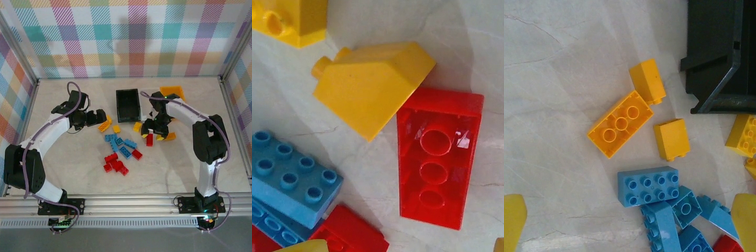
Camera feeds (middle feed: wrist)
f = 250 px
How wide is the upside-down red brick at (439, 158) where the fingers would close on it?
Options: 3.4 inches | 2.0 inches | 1.2 inches
1.2 inches
Work out how far the upside-down red brick at (439, 158) is from the camera's viewpoint.
Options: 2.9 inches | 4.3 inches | 6.4 inches | 1.9 inches
4.3 inches
